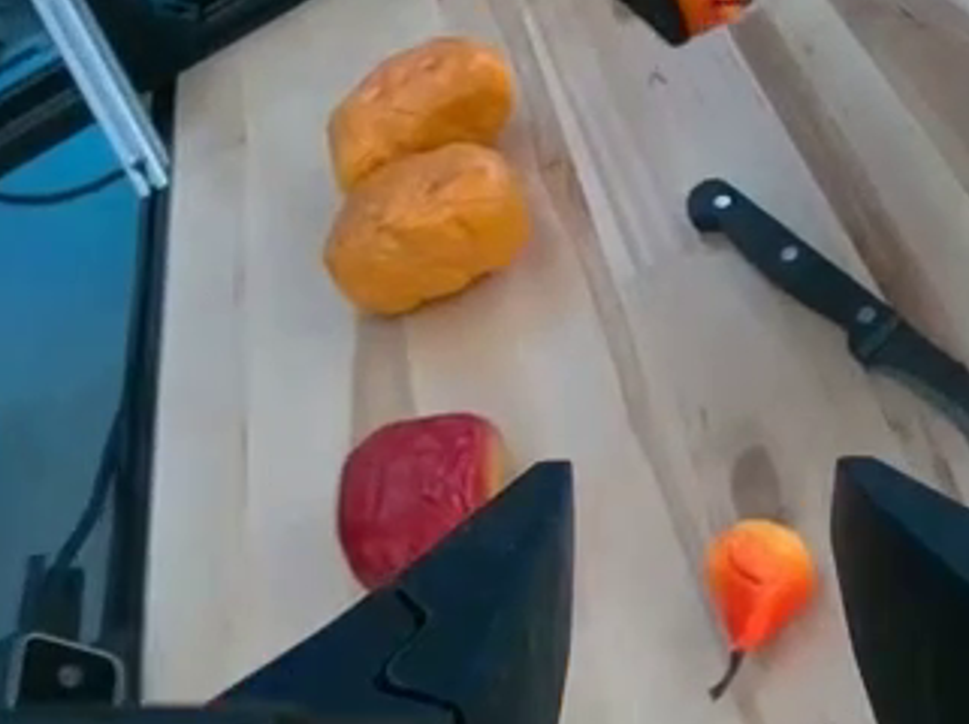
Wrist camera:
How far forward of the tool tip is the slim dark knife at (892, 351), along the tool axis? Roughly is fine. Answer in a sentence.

Measured along the approach axis, the fingertips are short of the slim dark knife at (892, 351) by 20cm.

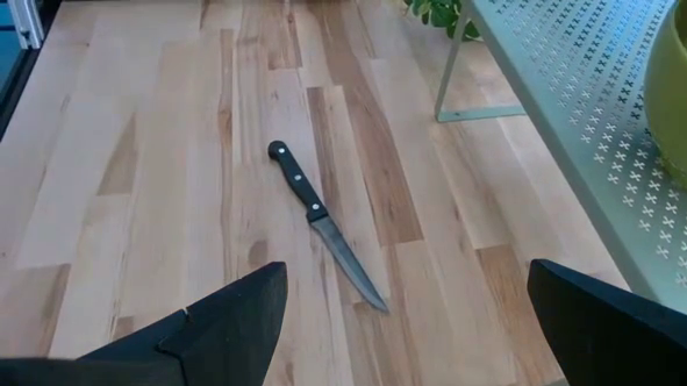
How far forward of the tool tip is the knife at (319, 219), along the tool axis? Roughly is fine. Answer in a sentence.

Measured along the approach axis, the fingertips are short of the knife at (319, 219) by 23cm.

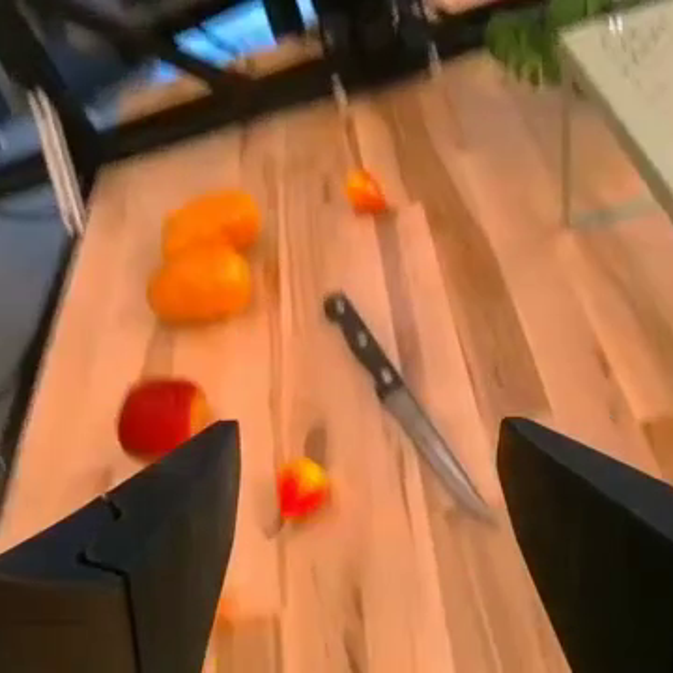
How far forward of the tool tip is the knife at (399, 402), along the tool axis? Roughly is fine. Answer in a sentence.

Measured along the approach axis, the fingertips are short of the knife at (399, 402) by 27cm.

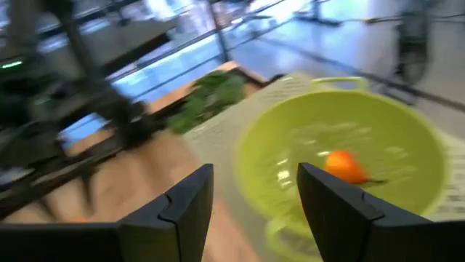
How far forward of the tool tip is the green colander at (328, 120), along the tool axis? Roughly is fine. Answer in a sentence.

Measured along the approach axis, the fingertips are short of the green colander at (328, 120) by 12cm.

